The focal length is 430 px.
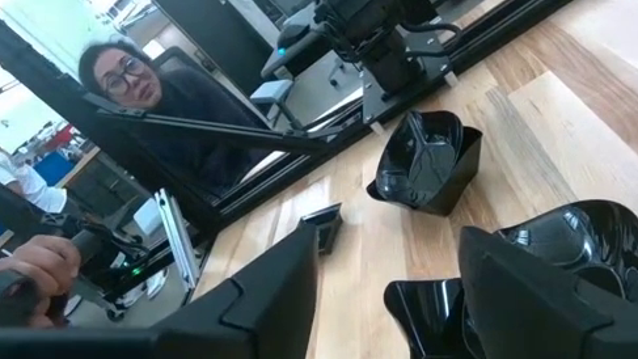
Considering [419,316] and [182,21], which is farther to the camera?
[182,21]

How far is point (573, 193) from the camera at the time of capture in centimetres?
27.0

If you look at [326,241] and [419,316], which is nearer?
[419,316]

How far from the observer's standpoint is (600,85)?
32.1 centimetres

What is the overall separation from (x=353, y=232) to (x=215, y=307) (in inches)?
14.08

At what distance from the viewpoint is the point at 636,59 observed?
31.4 centimetres

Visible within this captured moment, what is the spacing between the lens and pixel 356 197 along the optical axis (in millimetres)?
461

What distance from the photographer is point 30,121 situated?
10.095ft

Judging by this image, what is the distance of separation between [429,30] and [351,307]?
38.5 centimetres

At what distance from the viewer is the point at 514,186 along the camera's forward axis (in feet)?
1.02

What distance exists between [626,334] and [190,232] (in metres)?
0.66

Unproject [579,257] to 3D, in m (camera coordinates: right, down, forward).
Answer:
(0.113, 0.034, 0.176)

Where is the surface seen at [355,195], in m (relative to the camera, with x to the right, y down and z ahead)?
(0.041, 0.018, 0.466)

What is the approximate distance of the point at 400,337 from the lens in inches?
11.32

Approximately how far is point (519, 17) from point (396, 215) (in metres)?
0.28

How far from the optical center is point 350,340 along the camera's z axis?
31.8 centimetres

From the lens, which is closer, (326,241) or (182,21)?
(326,241)
